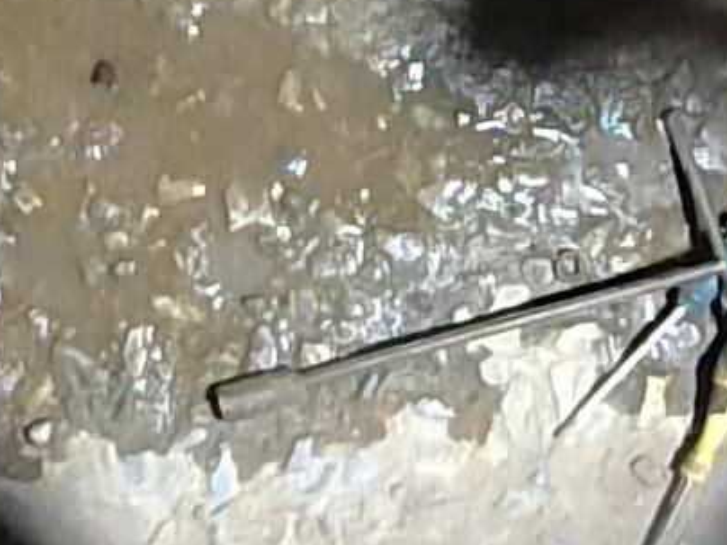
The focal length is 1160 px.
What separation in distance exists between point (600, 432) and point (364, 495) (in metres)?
0.136

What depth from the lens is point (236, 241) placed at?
0.615m

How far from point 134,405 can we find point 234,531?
0.281 ft

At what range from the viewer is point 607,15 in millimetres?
636

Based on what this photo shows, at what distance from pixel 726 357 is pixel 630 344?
5.2 centimetres

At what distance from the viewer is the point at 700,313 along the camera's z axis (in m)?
0.640

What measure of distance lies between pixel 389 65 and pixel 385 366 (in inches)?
6.36

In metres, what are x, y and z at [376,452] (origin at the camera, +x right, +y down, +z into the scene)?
(0.008, 0.097, 0.630)

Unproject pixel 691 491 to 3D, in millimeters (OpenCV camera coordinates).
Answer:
(186, 125, 645)

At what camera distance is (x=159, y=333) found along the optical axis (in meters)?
0.613

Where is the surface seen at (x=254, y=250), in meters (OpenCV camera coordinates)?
(-0.057, -0.012, 0.616)

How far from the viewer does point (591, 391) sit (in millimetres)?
638

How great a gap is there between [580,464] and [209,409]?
20.7cm

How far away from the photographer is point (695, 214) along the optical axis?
63.6 centimetres

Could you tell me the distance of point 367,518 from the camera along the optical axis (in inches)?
24.89

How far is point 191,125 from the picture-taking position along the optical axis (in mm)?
611

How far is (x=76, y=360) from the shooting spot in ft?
2.005

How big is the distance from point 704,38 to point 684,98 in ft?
0.116
